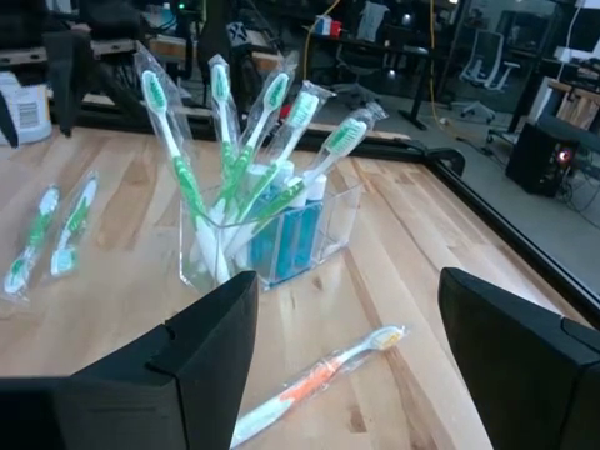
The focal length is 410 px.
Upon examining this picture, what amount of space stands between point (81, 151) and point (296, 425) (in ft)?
1.564

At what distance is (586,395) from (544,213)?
330.0 centimetres

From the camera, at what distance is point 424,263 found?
450 mm

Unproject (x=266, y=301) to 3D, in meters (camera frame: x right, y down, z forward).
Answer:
(-0.028, 0.067, 0.356)

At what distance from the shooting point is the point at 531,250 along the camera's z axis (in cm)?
48.6

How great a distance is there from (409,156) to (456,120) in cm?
470.3

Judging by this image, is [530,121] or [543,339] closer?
[543,339]

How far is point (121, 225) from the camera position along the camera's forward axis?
0.422 meters

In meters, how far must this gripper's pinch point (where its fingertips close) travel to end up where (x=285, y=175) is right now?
0.216

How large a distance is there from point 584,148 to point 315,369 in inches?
138.88

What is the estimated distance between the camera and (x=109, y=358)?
65 mm

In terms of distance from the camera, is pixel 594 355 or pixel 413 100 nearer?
pixel 594 355

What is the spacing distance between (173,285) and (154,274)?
0.072 feet

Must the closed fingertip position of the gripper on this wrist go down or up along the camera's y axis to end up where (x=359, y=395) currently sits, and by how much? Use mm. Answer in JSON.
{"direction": "down", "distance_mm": 102}

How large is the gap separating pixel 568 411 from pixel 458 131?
193.38 inches

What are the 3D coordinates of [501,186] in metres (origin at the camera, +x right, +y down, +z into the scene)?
(1.627, -0.308, 3.203)

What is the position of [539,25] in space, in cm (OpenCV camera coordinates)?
(262.7, -218.7, 430.2)

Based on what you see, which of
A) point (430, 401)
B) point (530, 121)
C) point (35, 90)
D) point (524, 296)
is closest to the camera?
point (430, 401)

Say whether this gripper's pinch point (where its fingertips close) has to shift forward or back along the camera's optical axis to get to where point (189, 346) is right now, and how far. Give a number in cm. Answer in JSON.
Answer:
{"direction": "back", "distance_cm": 4.1}

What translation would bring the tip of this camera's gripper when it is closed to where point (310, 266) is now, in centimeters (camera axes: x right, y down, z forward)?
(-0.4, 2.4, 29.8)

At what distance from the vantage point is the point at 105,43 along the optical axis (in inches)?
13.55

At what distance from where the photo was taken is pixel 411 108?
15.495 feet

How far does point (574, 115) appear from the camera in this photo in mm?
3199

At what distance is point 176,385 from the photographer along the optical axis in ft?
0.201

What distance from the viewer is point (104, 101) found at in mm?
698

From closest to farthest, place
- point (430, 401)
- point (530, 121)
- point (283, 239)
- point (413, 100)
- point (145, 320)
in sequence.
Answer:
point (430, 401) < point (145, 320) < point (283, 239) < point (530, 121) < point (413, 100)
